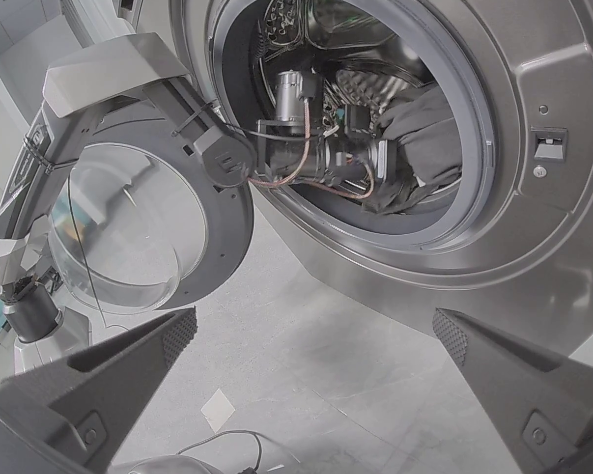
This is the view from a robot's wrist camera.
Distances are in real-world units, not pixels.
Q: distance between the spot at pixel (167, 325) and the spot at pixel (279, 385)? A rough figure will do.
About 24 inches
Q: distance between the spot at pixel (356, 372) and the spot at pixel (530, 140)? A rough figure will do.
About 21 inches
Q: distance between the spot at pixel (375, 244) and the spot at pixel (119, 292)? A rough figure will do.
About 20 inches
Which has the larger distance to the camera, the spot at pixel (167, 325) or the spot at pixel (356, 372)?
The spot at pixel (356, 372)
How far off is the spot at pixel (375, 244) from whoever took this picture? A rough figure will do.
About 13 inches
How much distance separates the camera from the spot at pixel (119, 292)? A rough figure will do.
About 19 inches
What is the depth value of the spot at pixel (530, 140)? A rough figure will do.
About 4 inches
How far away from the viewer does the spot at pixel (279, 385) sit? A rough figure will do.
About 23 inches
